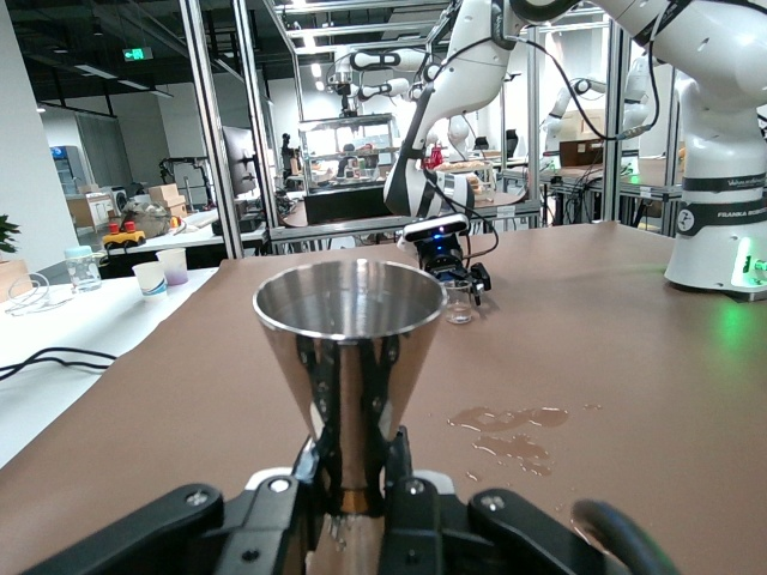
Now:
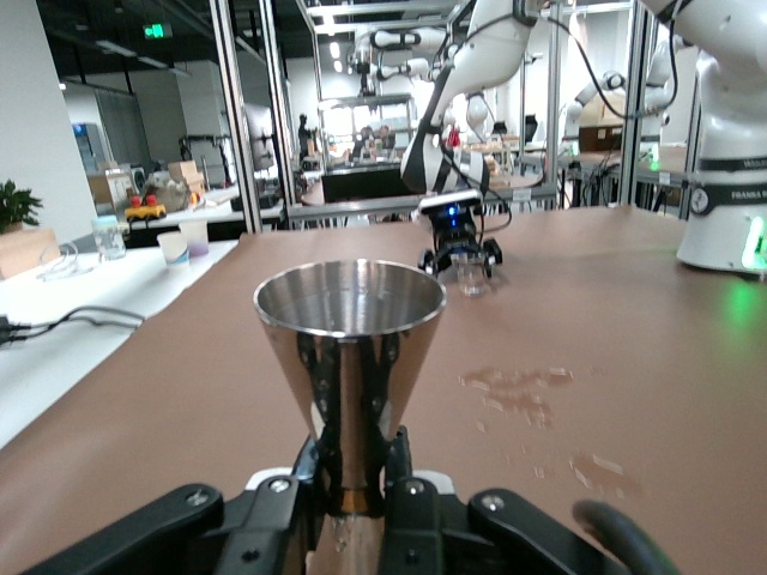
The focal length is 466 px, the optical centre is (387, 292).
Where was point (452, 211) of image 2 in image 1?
[437, 236]
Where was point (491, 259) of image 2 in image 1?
[479, 285]
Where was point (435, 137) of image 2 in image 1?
[418, 161]
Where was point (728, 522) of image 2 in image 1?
out of view
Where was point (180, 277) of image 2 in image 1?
[157, 308]
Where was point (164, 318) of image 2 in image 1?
[139, 353]
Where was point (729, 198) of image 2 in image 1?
[715, 217]
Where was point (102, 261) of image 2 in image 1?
[76, 293]
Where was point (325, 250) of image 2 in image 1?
hidden
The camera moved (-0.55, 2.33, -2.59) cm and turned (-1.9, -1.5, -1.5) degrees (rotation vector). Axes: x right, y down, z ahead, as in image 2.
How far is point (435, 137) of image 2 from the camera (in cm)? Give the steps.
Same point in image 1: (418, 161)
Lens distortion: small
Without the rotation = (418, 161) rotated by (1.9, 1.5, 1.5) degrees = (434, 145)
Shift in y = 145 − 137 = 8 px, too small to triangulate
Depth by eye ≈ 90.1 cm
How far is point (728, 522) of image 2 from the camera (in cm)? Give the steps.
Same point in image 1: out of view, so can't triangulate
Depth by eye ≈ 31.1 cm
